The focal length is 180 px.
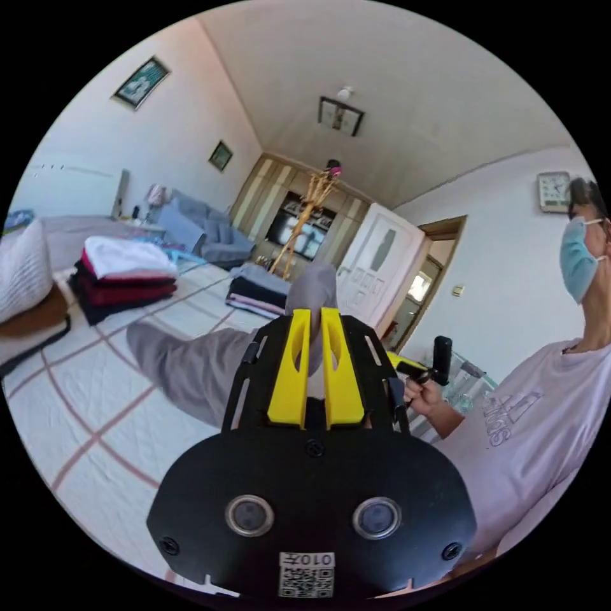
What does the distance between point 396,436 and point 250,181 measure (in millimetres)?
5515

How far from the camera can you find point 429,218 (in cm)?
234.1

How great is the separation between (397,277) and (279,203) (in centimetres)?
349.8

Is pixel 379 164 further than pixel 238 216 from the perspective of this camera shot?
No

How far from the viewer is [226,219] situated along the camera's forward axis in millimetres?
3688

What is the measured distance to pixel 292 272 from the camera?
4457mm

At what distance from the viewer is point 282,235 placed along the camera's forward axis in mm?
4473

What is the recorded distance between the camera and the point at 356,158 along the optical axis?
2763mm

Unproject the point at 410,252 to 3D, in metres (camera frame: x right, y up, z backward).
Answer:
(1.728, 0.979, -2.641)

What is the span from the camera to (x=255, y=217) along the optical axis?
4266 millimetres

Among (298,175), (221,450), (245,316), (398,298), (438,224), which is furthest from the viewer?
(298,175)

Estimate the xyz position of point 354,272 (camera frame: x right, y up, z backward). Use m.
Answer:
(0.771, 0.638, -2.890)

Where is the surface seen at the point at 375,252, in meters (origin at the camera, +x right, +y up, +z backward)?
(1.117, 0.963, -2.761)

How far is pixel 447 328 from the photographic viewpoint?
4.588 ft

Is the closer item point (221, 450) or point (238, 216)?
point (221, 450)

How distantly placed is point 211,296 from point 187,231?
6.164 ft

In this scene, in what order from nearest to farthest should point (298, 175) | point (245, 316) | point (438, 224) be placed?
point (245, 316)
point (438, 224)
point (298, 175)

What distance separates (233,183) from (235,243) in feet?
5.11

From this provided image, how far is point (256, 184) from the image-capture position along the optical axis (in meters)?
3.98

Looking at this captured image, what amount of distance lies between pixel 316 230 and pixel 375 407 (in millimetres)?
4885

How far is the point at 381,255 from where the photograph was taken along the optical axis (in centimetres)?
275.7

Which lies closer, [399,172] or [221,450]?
[221,450]

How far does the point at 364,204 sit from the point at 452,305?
3.93 meters
